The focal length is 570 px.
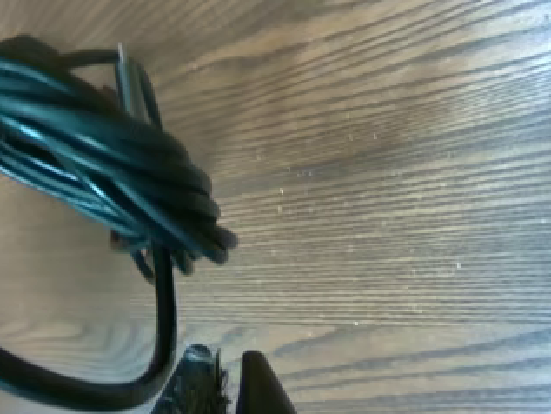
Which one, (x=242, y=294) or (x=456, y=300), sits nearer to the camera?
(x=456, y=300)

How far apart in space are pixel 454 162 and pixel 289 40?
100 mm

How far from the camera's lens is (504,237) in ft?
0.813

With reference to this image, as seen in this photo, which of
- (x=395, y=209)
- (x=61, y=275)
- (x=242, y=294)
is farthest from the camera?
(x=61, y=275)

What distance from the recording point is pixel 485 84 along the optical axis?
0.765 feet

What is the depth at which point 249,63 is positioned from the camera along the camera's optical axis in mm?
298

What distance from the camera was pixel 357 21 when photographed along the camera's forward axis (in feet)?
0.843

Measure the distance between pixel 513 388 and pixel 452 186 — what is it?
9.6 centimetres

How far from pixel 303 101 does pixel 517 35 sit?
0.339 feet

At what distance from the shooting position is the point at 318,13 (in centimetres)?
26.7

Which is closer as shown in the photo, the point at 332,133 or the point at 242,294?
the point at 332,133

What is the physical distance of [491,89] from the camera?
23.3 centimetres

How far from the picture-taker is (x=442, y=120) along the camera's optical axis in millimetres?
248

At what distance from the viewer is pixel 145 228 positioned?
5.04 inches

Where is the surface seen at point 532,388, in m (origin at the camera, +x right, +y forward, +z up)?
(0.113, 0.260, -0.079)

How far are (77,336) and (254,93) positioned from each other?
30.2 centimetres

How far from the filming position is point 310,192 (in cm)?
29.9

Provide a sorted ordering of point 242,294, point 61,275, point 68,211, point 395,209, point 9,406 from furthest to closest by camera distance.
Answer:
1. point 9,406
2. point 61,275
3. point 68,211
4. point 242,294
5. point 395,209

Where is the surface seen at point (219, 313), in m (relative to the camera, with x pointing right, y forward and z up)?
(-0.037, 0.368, -0.069)

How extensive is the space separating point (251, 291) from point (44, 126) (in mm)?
246

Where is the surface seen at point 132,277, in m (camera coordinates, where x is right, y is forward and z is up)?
(-0.106, 0.414, -0.052)

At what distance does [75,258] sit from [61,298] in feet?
0.175

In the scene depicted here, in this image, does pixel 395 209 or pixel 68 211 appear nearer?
pixel 395 209
